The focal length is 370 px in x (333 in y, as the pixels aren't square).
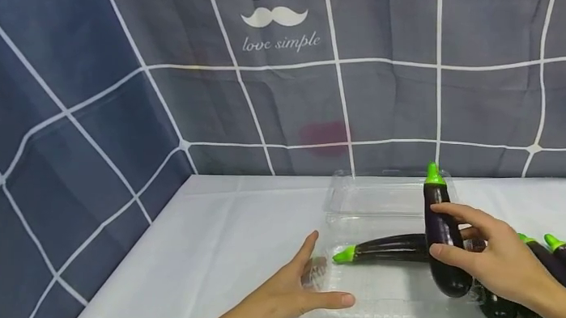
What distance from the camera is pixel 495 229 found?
32.7cm

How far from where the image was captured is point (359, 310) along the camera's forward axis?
0.449 metres

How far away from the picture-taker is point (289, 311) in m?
0.391

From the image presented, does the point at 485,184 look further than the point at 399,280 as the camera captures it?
Yes

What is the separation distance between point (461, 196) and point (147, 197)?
1.706 ft

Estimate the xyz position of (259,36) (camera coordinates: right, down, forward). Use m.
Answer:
(-0.032, -0.198, 0.571)

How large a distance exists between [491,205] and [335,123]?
0.304 meters

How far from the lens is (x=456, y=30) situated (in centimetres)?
46.6

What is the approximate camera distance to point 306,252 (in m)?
0.471

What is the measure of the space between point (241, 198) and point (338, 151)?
19.4 centimetres

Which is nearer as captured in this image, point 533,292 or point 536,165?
point 533,292

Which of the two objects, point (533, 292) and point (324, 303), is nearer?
point (533, 292)

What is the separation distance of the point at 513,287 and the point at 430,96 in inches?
13.87

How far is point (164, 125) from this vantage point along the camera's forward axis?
2.369 feet

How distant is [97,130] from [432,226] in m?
0.481

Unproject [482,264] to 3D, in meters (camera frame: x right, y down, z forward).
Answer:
(0.182, 0.109, 0.315)

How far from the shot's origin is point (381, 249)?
50.2cm

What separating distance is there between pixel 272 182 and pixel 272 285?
1.053ft

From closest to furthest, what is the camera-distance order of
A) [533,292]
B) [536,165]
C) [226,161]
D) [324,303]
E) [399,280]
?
[533,292], [324,303], [399,280], [536,165], [226,161]

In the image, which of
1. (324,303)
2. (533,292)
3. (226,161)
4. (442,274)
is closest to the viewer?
(533,292)

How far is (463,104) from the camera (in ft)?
1.751

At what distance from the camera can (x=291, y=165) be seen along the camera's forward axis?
719mm

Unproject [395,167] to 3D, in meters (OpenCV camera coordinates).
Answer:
(0.205, 0.018, 0.669)
